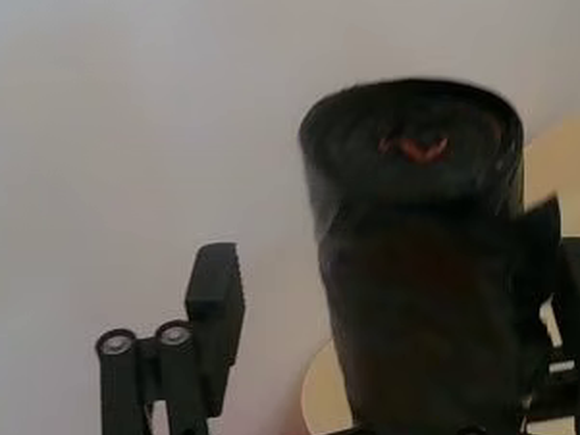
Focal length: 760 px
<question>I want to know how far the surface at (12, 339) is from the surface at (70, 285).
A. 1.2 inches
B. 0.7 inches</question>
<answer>A</answer>
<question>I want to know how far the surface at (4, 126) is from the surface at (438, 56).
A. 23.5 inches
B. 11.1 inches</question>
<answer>B</answer>
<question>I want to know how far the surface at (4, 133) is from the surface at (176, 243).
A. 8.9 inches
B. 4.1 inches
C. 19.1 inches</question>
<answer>B</answer>
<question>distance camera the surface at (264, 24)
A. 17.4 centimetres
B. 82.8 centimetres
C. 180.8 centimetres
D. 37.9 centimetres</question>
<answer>D</answer>
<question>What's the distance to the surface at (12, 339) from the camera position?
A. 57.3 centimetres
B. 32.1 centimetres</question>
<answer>B</answer>
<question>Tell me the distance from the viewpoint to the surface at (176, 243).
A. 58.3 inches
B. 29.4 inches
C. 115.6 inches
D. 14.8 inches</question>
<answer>D</answer>
